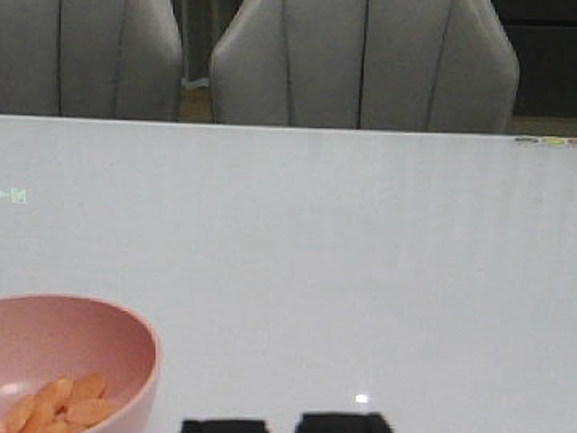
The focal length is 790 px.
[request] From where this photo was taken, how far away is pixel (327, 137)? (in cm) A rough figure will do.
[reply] Roughly 88cm
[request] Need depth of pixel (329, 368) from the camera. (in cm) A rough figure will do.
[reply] Roughly 46cm
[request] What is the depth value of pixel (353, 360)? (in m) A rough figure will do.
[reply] Roughly 0.47m
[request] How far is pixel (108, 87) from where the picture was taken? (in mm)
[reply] Roughly 1383mm
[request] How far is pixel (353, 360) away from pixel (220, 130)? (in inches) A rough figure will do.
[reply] Roughly 19in
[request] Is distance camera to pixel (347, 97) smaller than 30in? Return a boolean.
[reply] False
